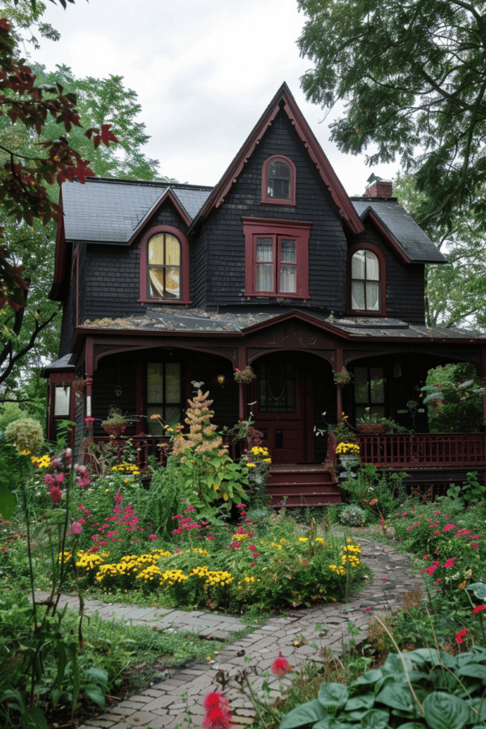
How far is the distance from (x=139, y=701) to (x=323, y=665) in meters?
1.21

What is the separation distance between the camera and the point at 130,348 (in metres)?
12.4

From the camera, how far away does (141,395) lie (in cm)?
1438

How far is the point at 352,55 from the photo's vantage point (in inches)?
598

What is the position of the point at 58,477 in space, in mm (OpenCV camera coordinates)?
(-1044, 639, 3610)

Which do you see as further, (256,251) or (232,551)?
(256,251)

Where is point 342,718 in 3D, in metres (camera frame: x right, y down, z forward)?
(0.47, 1.67, 3.02)

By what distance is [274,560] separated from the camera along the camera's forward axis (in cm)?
628

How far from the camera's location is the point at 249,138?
14982 millimetres

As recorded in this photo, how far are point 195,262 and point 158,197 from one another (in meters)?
2.30

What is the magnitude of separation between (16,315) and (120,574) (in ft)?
53.2

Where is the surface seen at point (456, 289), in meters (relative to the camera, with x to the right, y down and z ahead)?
(9.86, -3.46, 29.46)

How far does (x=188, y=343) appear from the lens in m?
12.7

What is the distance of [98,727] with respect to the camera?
372cm

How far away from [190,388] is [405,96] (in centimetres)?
957

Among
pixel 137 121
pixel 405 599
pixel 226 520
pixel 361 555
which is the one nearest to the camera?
pixel 405 599

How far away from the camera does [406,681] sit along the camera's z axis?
3085mm

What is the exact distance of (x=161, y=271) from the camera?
609 inches

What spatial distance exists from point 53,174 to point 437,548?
5.37 meters

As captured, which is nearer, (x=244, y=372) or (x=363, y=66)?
(x=244, y=372)

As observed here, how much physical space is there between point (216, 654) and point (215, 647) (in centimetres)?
13

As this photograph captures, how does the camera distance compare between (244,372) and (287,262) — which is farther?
(287,262)

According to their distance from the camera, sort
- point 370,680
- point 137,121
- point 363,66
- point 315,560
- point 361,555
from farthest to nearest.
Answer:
point 137,121, point 363,66, point 361,555, point 315,560, point 370,680
